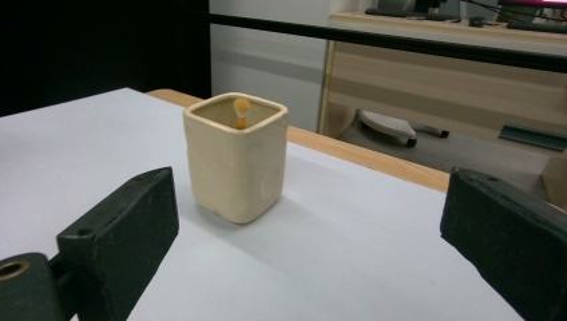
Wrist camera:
1. Calculate the distance from point (x=520, y=129) to point (x=411, y=130). I need it in meters.
Approx. 0.67 meters.
2. Calculate the distance from point (x=98, y=36) to point (x=499, y=154). I need it in meters.
Approx. 2.29 meters.
3. Calculate the distance from point (x=432, y=67) to point (x=301, y=40). I need it in meters.
Approx. 0.61 meters.
4. point (x=520, y=129) vs point (x=411, y=130), which is further away
Point (x=411, y=130).
5. Would you say point (x=499, y=154) sits under 3 meters away from the camera? Answer yes or no.
Yes.
6. From the viewpoint of this shot, is point (x=274, y=109) under 0.14 meters away? Answer yes or no.
No.
